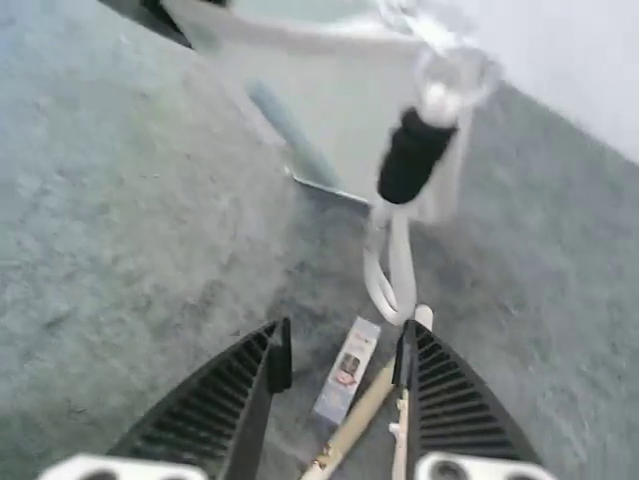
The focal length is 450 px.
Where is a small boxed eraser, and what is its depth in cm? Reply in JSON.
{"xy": [333, 402], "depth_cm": 24.0}
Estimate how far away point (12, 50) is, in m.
0.38
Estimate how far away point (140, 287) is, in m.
0.27
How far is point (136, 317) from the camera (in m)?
0.26
